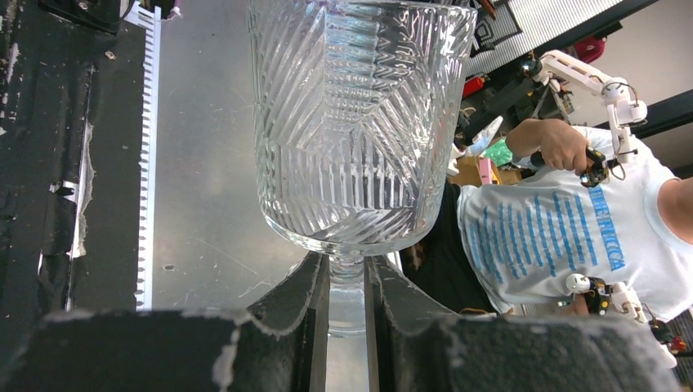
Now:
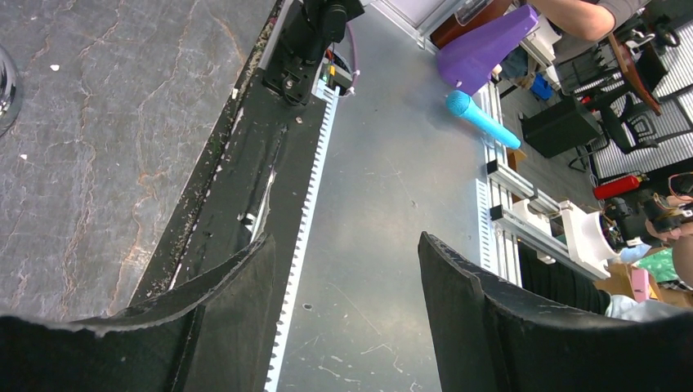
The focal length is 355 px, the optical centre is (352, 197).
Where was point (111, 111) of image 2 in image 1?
out of view
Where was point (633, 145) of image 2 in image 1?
[477, 49]
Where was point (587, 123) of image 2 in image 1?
hidden
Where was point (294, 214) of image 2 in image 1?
[130, 171]
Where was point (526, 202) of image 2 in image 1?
hidden
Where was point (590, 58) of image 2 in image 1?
out of view
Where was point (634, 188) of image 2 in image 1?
[480, 88]
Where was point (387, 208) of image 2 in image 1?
[244, 145]
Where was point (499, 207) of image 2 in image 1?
hidden
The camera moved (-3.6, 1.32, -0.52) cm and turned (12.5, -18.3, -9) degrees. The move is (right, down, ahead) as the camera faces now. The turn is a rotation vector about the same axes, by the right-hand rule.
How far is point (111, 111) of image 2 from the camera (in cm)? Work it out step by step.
Same point in image 1: out of view, so can't triangulate
Depth by eye ≈ 35.2 cm
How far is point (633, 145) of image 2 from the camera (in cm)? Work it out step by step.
Same point in image 1: (477, 49)
Lens distortion: small
Without the rotation = (477, 49) rotated by (-12.5, 18.3, 9) degrees = (632, 148)
Disparity in y = 148 - 145 = 3 px, too small to triangulate
Depth by eye ≈ 326.2 cm
